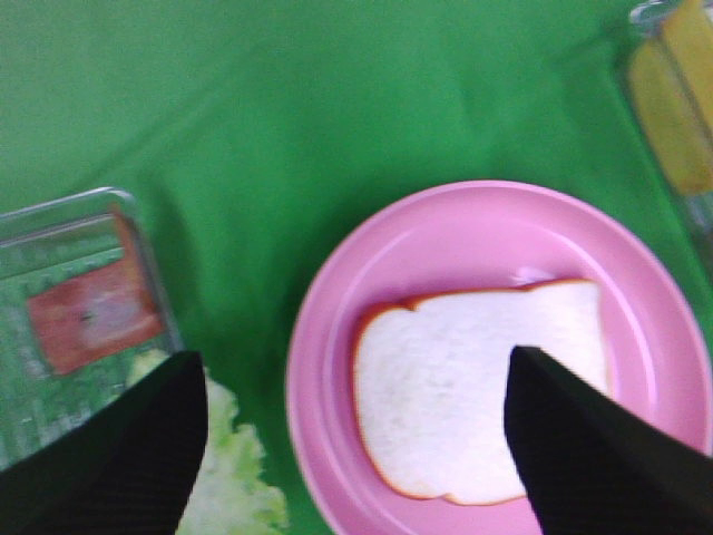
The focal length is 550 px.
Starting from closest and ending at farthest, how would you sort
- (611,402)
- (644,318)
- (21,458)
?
(611,402), (21,458), (644,318)

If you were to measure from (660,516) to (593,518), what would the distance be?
0.80 inches

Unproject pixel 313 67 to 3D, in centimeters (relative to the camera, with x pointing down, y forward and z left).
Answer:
(-9.9, 30.9, 2.3)

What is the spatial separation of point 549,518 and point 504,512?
0.204 m

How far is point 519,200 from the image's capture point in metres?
0.283

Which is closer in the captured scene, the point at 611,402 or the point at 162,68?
the point at 611,402

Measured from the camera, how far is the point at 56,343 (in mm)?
274

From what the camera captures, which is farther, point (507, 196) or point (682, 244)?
point (682, 244)

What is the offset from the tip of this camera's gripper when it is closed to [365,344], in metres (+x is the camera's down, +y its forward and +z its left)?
(0.018, 0.149, -0.006)

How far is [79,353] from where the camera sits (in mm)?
275

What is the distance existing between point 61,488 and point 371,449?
0.211 m

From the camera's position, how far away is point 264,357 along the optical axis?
0.286 meters

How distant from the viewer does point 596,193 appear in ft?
1.042

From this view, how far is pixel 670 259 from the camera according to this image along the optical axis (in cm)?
31.7

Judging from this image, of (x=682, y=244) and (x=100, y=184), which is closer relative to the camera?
(x=100, y=184)

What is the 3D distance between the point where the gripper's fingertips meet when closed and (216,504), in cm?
13.7

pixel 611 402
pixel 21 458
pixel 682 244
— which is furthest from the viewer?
pixel 682 244

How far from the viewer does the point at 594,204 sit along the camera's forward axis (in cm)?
31.7

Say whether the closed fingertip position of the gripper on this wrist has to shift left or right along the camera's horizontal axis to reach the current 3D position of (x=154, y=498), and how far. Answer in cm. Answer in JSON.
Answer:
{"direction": "left", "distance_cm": 3.3}

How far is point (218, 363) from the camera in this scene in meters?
0.283

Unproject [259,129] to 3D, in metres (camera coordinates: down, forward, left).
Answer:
(-0.062, 0.301, 0.052)

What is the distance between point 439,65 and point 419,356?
166mm

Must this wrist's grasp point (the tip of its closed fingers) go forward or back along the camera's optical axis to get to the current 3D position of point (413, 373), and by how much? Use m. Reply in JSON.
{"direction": "forward", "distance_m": 0.149}

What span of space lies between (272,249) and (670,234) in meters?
0.227

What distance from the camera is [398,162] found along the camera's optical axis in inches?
12.10

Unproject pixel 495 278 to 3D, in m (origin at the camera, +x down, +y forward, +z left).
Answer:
(0.019, 0.295, -0.075)

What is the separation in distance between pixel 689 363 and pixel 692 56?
0.500 ft
